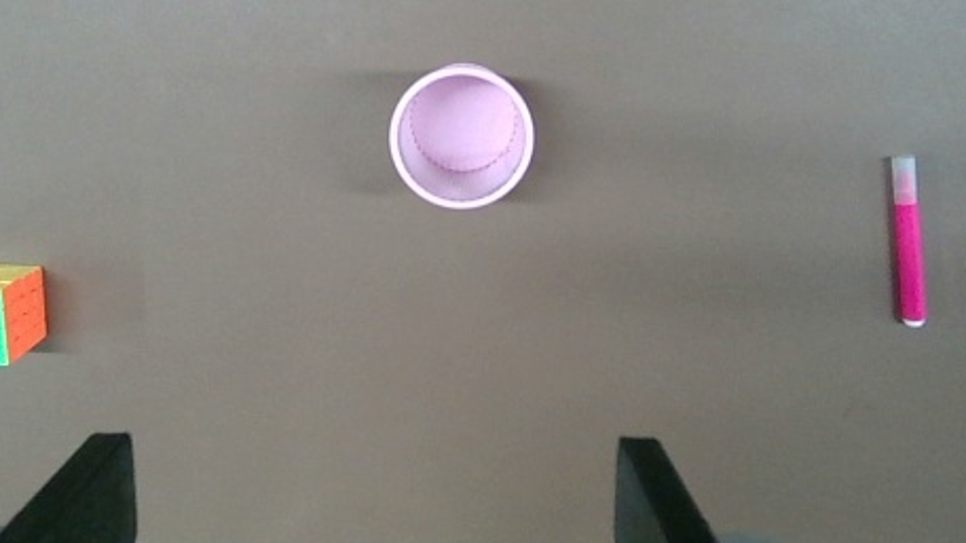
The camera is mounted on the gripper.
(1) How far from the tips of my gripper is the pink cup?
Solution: approx. 440 millimetres
